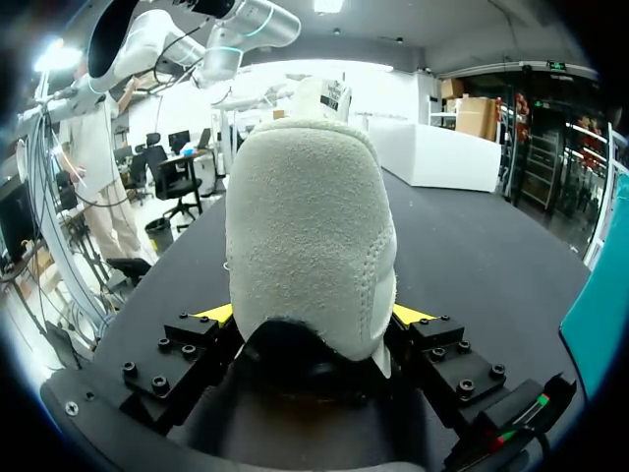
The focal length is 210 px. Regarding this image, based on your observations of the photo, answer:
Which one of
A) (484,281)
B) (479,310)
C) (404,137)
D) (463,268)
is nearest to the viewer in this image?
(479,310)

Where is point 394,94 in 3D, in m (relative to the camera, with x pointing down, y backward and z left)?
(-3.157, -3.786, -1.806)

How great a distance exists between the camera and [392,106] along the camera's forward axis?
3910 mm

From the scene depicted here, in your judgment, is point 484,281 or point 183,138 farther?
point 183,138

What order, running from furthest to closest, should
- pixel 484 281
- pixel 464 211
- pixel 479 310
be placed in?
pixel 464 211 → pixel 484 281 → pixel 479 310

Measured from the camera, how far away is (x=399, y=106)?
3906 mm

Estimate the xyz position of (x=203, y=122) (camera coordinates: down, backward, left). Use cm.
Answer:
(-256.0, -385.9, 261.4)

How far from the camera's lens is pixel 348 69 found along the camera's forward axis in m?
3.531

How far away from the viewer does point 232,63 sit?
0.359 metres

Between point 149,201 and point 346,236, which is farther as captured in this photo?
point 149,201

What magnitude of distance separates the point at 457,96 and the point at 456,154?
15.160ft

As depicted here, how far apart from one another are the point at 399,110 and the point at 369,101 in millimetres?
760

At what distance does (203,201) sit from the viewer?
1774 mm

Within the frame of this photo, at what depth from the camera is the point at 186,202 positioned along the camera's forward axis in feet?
7.404

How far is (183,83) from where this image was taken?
10.621 ft

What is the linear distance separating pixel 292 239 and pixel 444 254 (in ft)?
0.664

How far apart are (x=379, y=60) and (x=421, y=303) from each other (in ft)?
17.206

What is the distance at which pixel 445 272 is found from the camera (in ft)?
0.557

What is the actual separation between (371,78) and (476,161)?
4.679m

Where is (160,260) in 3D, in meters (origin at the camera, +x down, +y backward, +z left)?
(0.033, -0.195, 0.184)

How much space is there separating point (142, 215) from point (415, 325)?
349.2 centimetres

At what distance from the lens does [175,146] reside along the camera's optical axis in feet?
11.904

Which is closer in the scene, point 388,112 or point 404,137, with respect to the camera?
point 404,137
